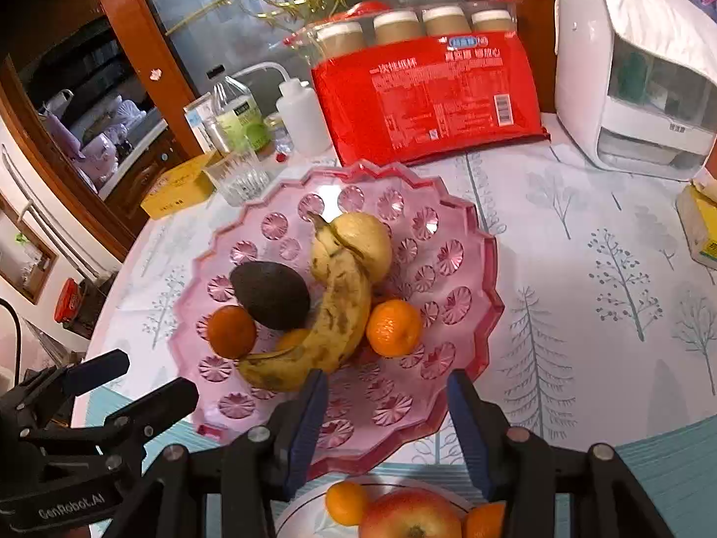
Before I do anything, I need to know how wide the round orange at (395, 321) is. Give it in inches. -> 1.5 inches
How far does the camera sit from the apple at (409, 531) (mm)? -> 134 millimetres
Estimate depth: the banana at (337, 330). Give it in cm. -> 19.4 centimetres
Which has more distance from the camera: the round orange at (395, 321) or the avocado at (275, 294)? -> The avocado
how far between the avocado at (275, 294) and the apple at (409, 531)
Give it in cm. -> 20.0 centimetres
